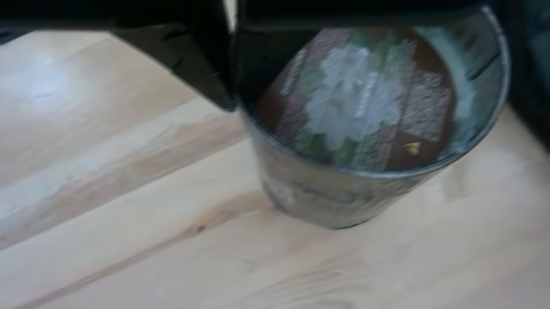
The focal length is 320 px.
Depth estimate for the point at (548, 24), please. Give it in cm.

17.2 cm

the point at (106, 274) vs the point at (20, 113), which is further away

The point at (20, 113)

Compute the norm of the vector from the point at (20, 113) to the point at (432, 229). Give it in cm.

31.4 cm

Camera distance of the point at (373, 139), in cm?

10.5 cm

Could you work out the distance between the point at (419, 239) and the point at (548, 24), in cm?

13.5 cm

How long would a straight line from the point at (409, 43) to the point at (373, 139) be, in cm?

3.4 cm

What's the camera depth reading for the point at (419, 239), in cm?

18.7 cm

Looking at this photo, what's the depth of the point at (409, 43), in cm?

10.6 cm

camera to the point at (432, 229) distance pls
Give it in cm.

18.8 cm

